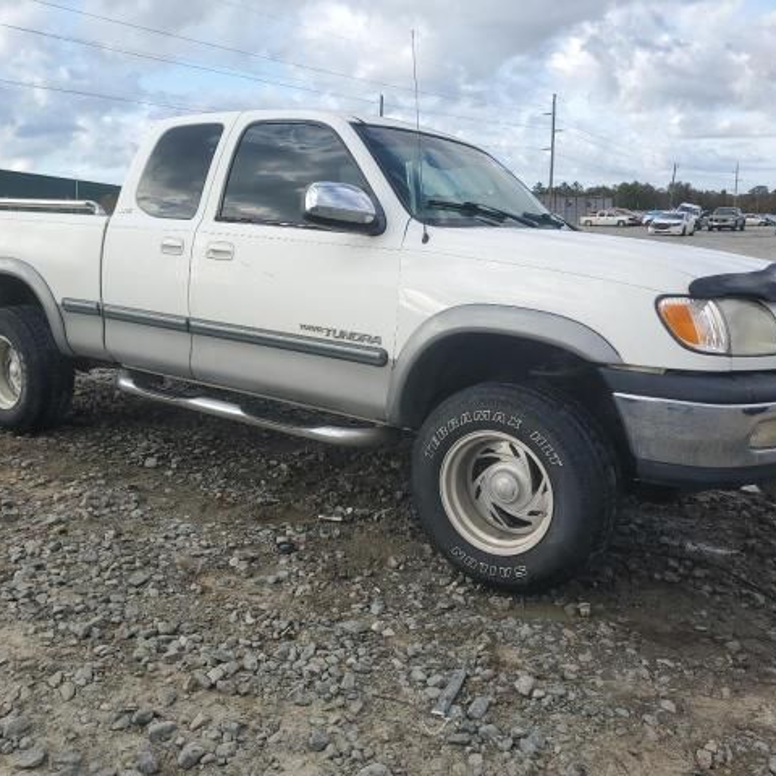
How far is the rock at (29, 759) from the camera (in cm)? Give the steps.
Endpoints: (12, 765), (47, 754)
Physical size ≈ 10.5 cm
Size in the image = sqrt((47 - 12)^2 + (765 - 754)^2) = 37 px
Focal length ≈ 870 px
Distance from the camera = focal length * physical size / size in the image = 870 * 10.5 / 37 = 246.9 cm
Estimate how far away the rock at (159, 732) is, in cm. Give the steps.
Endpoints: (146, 732), (177, 728)
Physical size ≈ 9.4 cm
Size in the image = sqrt((177 - 146)^2 + (732 - 728)^2) = 31 px
Distance from the camera = focal length * physical size / size in the image = 870 * 9.4 / 31 = 263.8 cm
